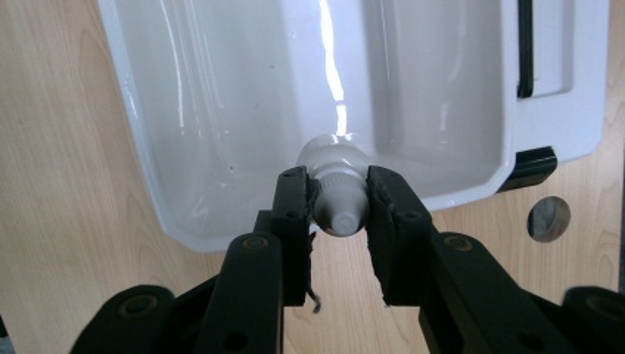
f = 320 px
Tell me whether the spot at <487, 210> is closer to the camera than the spot at <103, 92>.
no

Give the pixel coordinates of the tub.
<183, 227>

Is the small white bottle in excess of 70 millimeters from the lens?
yes

Report the point-to-point distance between the spot at <577, 242> and the spot at <355, 198>.
366 millimeters

